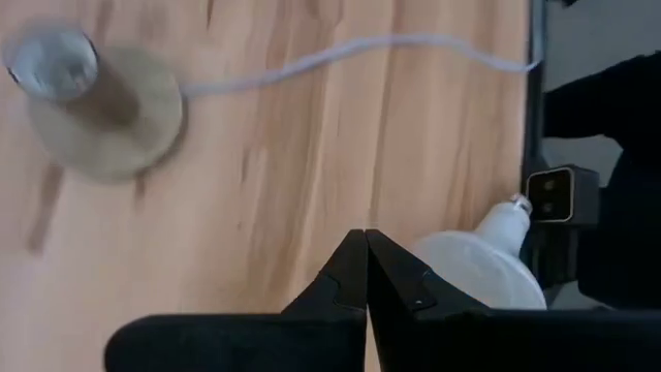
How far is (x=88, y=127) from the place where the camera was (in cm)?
22.4

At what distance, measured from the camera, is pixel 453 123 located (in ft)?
0.959

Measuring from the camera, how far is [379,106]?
281 mm

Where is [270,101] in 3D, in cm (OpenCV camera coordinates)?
(-5.0, -6.9, 26.3)

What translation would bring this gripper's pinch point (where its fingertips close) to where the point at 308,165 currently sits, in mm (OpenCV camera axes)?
(-30, -37, 153)

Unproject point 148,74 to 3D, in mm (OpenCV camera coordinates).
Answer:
(-138, -85, 247)

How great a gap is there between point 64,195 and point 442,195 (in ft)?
0.925

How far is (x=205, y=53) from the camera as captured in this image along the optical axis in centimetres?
25.7

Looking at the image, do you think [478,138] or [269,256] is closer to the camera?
[269,256]

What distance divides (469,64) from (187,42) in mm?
241

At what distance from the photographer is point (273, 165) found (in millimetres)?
257

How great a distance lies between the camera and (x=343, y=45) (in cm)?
28.1

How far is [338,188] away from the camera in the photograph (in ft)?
0.870

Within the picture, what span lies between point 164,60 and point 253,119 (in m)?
0.079

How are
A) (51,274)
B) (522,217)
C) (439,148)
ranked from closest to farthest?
(51,274) → (522,217) → (439,148)

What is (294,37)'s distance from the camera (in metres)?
0.273

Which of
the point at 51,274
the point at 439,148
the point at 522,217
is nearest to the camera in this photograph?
the point at 51,274

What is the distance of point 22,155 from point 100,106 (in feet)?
0.257

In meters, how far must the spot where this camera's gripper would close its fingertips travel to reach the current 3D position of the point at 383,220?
0.163

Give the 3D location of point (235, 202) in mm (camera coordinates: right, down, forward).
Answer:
(-72, 9, 249)

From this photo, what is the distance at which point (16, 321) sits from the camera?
21.3 cm

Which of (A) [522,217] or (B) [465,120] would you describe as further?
(B) [465,120]

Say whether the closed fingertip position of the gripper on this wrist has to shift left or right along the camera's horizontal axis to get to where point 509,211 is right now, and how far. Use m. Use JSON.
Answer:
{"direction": "right", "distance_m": 0.128}

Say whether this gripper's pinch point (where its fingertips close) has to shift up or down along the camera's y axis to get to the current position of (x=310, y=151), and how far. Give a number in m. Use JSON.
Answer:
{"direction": "up", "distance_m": 0.049}

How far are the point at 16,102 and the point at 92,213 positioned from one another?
92 millimetres

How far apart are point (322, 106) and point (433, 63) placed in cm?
11.0

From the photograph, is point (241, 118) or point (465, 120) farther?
point (465, 120)
